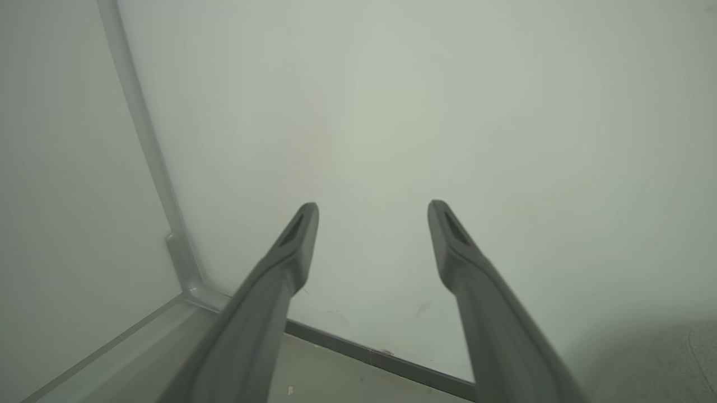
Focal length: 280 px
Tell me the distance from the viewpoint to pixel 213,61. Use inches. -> about 18.2 in
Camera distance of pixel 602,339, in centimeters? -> about 35.5 cm
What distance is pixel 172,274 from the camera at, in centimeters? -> about 67.7 cm
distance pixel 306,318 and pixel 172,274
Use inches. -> about 14.0 in
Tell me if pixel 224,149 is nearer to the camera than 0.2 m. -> no
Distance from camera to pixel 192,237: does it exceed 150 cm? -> no
